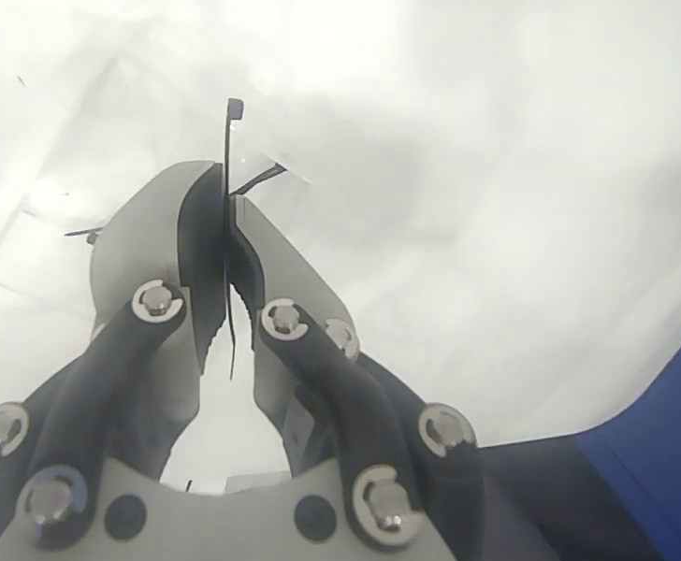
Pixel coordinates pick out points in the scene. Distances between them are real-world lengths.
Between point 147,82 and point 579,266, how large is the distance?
0.272 metres

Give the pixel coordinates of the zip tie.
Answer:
(228, 139)

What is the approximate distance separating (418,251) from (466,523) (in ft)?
0.595

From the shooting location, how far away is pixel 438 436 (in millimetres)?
83

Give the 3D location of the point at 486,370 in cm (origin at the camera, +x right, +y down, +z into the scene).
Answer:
(9.6, 5.9, 34.5)

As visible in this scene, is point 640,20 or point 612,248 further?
point 612,248

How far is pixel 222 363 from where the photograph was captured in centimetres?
25.4

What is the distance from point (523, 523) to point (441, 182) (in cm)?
49.6

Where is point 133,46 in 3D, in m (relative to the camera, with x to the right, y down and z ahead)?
(-0.071, -0.082, 0.136)

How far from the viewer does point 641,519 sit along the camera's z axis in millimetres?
517

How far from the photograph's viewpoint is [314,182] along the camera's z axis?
0.659ft

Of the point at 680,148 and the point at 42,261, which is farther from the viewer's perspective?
the point at 680,148

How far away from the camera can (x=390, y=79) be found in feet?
0.599

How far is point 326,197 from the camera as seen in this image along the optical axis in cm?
20.8

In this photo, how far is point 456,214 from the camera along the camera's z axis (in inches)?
9.57

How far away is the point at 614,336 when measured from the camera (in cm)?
37.5

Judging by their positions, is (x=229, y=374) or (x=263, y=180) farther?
(x=229, y=374)

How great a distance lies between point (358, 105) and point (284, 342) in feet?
0.447
